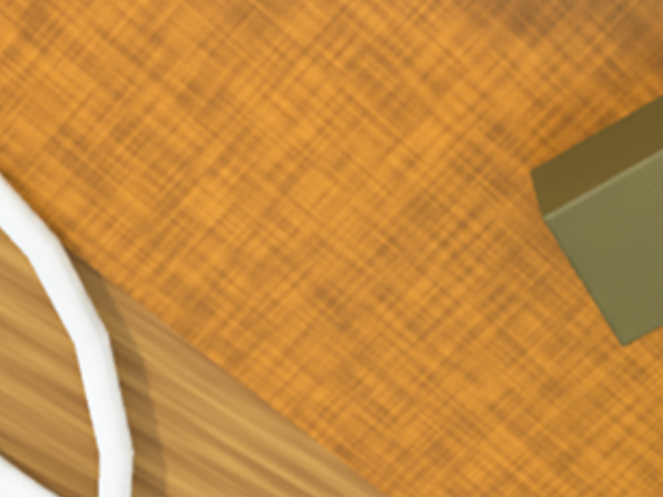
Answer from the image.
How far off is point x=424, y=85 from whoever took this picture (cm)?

22.8cm

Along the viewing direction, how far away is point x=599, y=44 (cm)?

22.2cm

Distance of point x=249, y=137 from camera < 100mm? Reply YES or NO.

NO

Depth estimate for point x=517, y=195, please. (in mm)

235mm

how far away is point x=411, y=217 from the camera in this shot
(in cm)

23.9cm

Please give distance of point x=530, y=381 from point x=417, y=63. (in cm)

7.4cm

